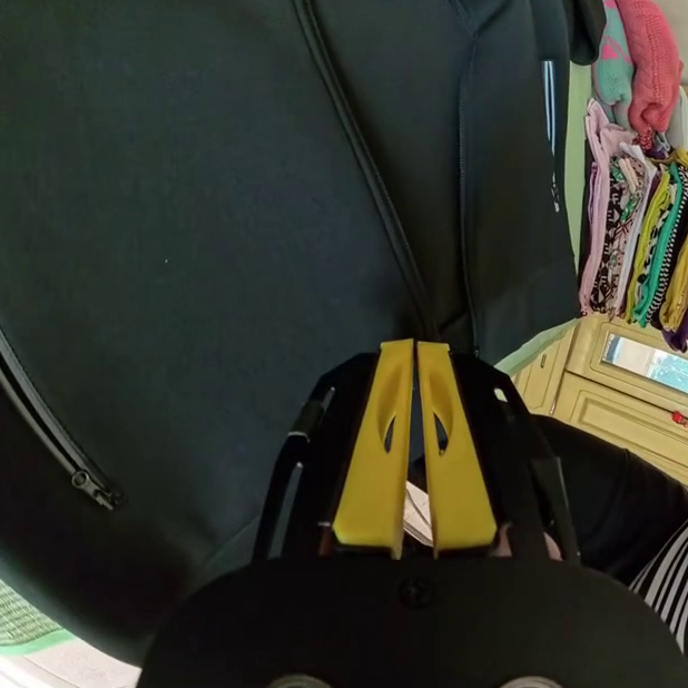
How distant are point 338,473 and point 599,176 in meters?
0.572

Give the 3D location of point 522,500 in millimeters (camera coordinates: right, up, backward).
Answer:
(40, -37, -58)

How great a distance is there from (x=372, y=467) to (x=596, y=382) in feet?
4.631

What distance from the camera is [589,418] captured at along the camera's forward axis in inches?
42.18

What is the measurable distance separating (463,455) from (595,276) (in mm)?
556

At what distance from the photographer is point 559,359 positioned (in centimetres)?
113.6

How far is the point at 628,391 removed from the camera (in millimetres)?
911

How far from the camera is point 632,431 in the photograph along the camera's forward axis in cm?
91.6

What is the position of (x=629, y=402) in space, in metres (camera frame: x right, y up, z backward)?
(1.165, -0.243, -0.913)

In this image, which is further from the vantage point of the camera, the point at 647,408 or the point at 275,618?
the point at 647,408

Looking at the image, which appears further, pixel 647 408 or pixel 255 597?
pixel 647 408

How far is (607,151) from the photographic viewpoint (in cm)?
33.2

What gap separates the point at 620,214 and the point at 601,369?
36.89 inches

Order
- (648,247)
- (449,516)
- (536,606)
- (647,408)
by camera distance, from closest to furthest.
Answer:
(536,606) → (449,516) → (648,247) → (647,408)

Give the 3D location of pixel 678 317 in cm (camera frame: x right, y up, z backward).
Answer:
(56.2, 5.3, -32.5)

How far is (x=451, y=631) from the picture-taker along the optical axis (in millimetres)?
36

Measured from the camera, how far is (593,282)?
1.399 feet

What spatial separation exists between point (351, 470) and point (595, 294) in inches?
22.79

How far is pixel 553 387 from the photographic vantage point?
3.891 feet

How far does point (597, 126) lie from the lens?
12.54 inches

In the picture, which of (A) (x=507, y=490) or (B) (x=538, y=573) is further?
(A) (x=507, y=490)

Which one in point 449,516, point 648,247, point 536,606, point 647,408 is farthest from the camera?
point 647,408
